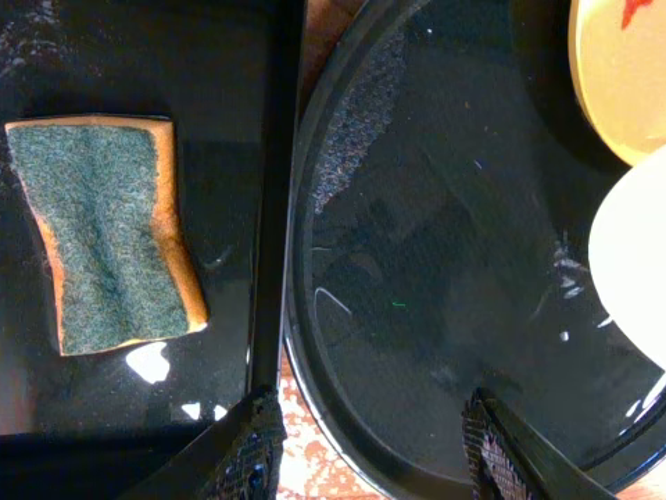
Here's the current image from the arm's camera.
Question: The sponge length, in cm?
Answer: Roughly 9.0 cm.

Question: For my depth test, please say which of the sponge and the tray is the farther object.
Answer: The tray is farther.

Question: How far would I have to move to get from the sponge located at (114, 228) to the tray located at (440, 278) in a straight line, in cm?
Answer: 16.1 cm or so.

